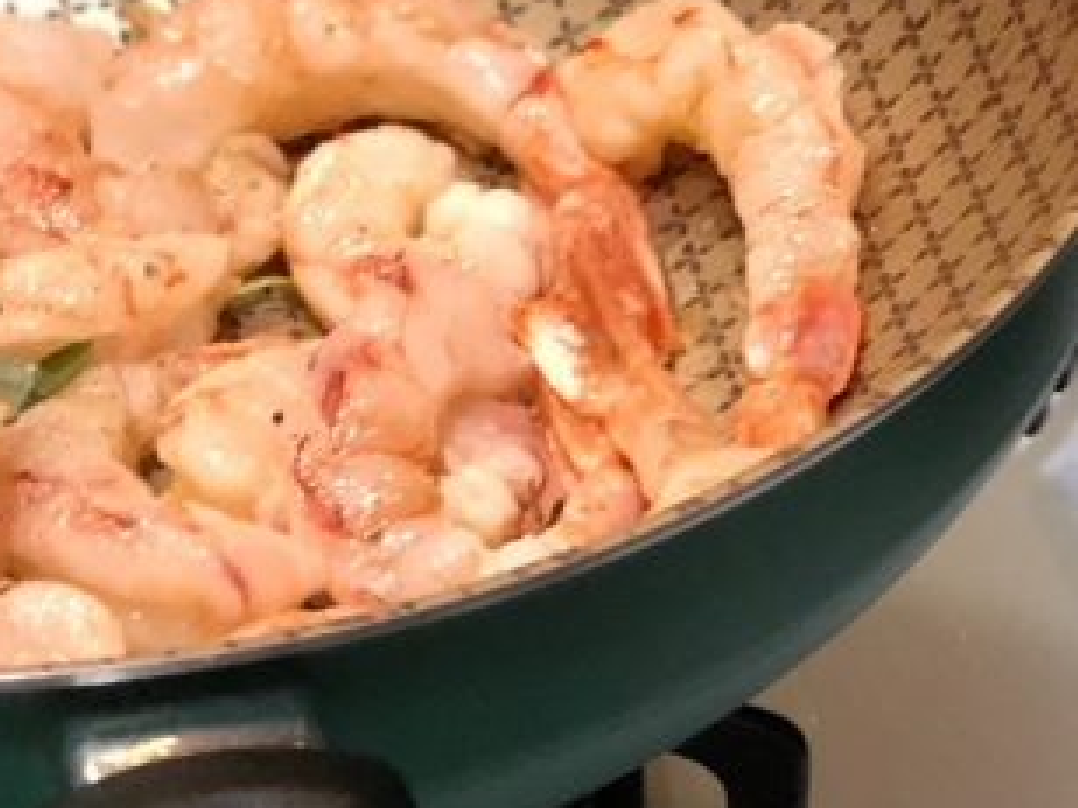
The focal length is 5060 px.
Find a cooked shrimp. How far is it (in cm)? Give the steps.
Location: (400, 82)
Endpoints: (155, 26), (645, 222)
Apparent size = √((645 − 155)² + (222 − 26)²) = 528 px
Actual size ≈ 6.3 cm
Distance = focal length × actual size ÷ apparent size = 5060 × 6.3 ÷ 528 = 60.4 cm
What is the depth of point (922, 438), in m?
0.49
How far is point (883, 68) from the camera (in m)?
0.59
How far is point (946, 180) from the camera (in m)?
0.57
